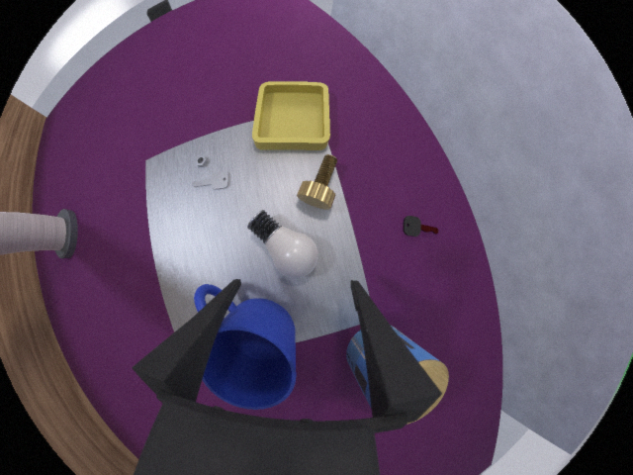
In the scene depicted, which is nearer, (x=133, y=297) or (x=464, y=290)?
(x=133, y=297)

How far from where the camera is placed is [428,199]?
25.3 centimetres

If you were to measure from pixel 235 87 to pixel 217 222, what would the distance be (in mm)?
200

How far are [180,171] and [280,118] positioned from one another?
0.146 metres

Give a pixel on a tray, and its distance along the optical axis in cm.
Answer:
(292, 116), 23.7 cm

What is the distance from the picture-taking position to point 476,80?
0.906 ft

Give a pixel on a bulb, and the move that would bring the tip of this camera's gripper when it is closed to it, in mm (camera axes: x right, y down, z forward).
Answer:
(285, 245), offset (-9, -31, 16)

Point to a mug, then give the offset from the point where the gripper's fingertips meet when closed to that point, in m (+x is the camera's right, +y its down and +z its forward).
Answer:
(249,355), offset (-0.061, 0.102, 0.041)

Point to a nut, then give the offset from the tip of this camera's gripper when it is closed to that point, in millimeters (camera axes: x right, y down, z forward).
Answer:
[204, 161], offset (-118, -130, 46)

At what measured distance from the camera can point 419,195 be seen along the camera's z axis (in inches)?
9.91

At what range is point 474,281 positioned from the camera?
25.5 cm

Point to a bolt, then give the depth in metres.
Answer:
(317, 190), 0.200 metres

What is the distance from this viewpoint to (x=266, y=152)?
0.234m

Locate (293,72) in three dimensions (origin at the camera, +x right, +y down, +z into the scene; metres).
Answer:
(-0.035, -0.246, 0.246)

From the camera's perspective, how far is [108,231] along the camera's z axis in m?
0.205

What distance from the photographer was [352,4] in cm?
38.7

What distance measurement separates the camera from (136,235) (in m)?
0.211

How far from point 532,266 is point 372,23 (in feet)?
2.777

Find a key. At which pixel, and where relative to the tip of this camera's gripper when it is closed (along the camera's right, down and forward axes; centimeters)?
(215, 181), offset (-10.1, -10.4, 5.0)

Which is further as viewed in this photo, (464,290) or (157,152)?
(464,290)

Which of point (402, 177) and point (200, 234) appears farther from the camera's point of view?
point (402, 177)

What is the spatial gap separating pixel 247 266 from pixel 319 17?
0.494 meters

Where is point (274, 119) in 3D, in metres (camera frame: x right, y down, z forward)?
(-0.053, -0.150, 0.235)
